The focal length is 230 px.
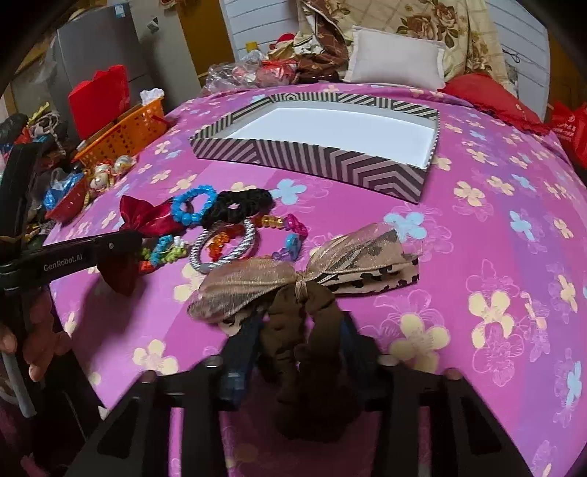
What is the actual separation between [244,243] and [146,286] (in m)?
0.10

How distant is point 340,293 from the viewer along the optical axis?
0.443ft

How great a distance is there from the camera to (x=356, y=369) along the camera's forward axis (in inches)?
3.04

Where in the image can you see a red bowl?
(70, 202)

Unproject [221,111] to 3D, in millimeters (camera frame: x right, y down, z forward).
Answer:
(-209, -423, 515)

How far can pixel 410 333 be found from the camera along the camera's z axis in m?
0.12

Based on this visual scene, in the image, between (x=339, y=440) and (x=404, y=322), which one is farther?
(x=404, y=322)

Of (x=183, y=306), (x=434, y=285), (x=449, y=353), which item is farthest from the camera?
(x=183, y=306)

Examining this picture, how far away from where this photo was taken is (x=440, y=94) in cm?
37.0

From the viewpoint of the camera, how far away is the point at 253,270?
120mm

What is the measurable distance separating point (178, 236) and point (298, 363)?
15.3 cm

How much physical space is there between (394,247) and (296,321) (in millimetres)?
67

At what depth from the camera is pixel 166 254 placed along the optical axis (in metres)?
0.18

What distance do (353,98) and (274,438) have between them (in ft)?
1.47

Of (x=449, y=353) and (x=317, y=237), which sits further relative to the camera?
(x=317, y=237)

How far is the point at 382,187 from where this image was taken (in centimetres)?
18.4

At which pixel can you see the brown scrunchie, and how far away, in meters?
(284, 319), 0.110 meters

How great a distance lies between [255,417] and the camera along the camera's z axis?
0.10 m

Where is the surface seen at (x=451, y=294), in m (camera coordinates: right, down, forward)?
(0.103, 0.023, 0.123)

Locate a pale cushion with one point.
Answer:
(396, 61)
